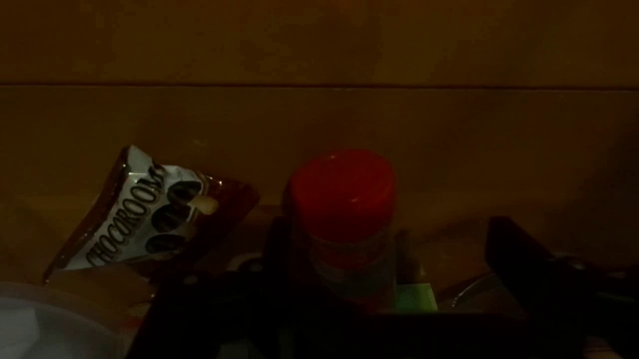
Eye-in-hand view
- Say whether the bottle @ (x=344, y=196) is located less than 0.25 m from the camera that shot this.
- Yes.
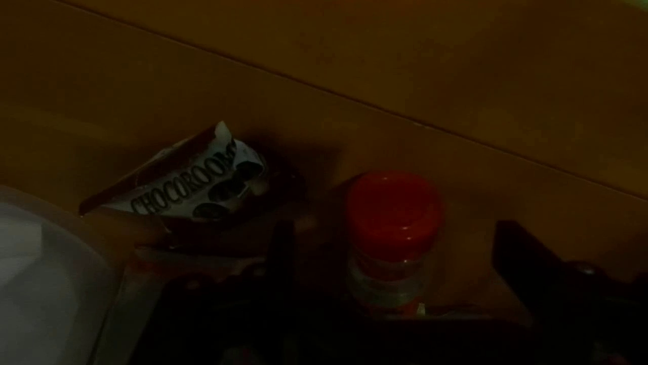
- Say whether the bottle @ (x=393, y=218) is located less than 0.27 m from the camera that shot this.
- Yes.
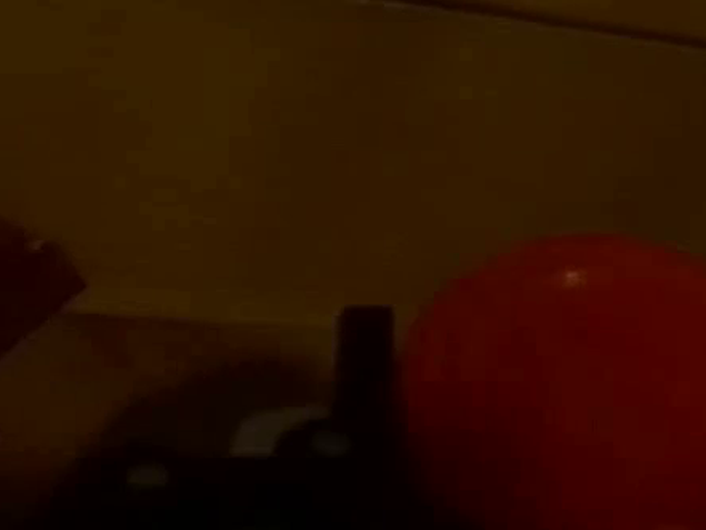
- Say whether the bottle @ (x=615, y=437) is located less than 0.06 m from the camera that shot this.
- No.
